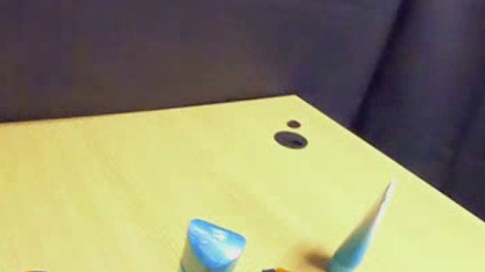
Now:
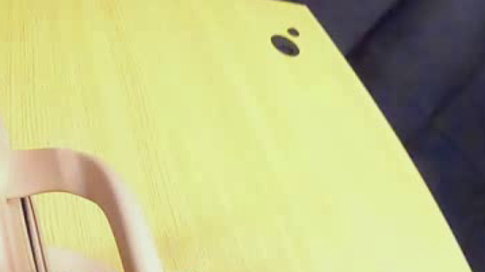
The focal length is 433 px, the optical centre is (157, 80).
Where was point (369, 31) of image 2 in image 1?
[364, 99]
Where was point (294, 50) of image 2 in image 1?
[301, 141]
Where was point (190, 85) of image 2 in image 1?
[212, 206]
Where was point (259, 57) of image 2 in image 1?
[269, 158]
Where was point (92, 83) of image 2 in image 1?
[107, 229]
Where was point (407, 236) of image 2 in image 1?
out of view
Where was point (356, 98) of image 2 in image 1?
[380, 166]
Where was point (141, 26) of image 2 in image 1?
[139, 156]
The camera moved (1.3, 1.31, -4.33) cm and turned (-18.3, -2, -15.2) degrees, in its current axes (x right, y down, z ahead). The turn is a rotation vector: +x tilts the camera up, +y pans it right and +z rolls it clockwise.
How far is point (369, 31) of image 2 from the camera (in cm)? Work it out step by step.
Same point in image 1: (364, 99)
Lens distortion: too large to triangulate
Depth ≈ 89.0 cm
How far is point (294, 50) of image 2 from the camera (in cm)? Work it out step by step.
Same point in image 1: (301, 141)
Lens distortion: too large to triangulate
Depth ≈ 68.8 cm
